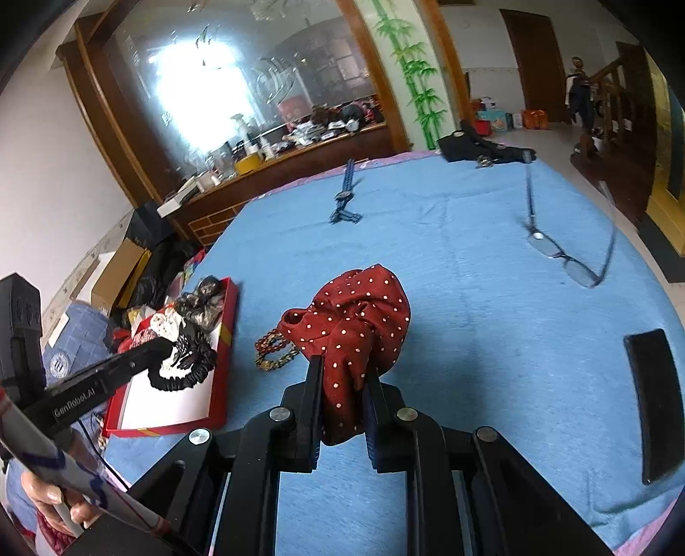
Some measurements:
> Which sits in front relative to the camera, the spot at (547, 298) or the spot at (207, 307)?
The spot at (547, 298).
> Which sits in front relative to the camera, the spot at (489, 134) or the spot at (507, 313)?
The spot at (507, 313).
> Which sits in front relative to the camera, the spot at (498, 354) or the spot at (196, 144)?
The spot at (498, 354).
